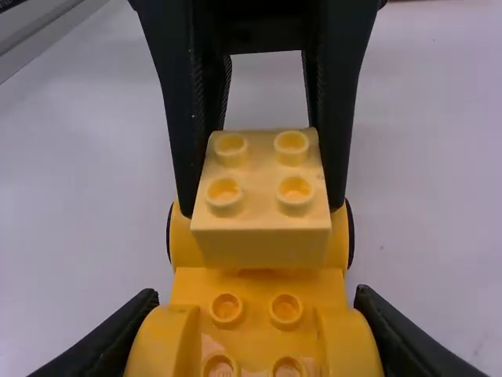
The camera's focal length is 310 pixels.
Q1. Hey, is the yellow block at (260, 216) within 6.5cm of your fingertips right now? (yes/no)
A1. Yes.

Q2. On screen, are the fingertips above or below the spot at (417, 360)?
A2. Above.

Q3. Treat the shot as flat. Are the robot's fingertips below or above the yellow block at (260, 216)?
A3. Below.

